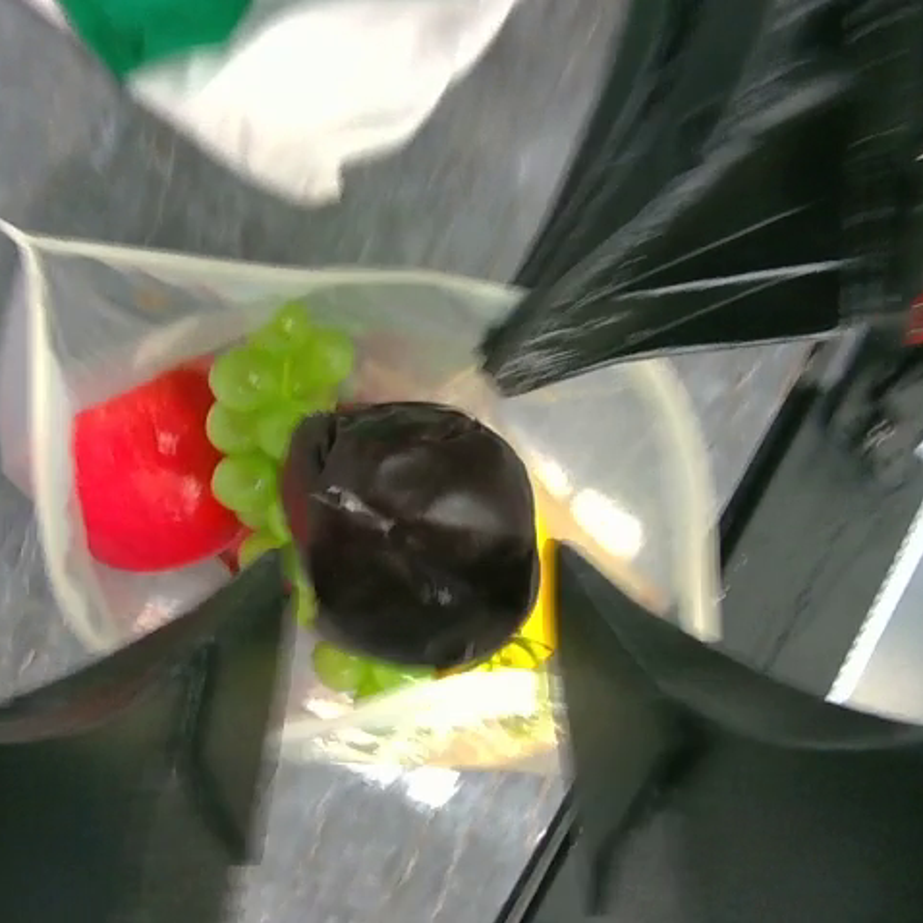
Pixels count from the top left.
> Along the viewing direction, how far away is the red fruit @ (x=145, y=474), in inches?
approximately 9.0 inches
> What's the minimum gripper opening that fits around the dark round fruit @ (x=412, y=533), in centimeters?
approximately 4.6 centimeters
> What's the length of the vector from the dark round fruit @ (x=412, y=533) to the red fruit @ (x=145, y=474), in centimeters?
approximately 12.1 centimeters
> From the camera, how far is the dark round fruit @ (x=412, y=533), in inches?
approximately 5.5 inches
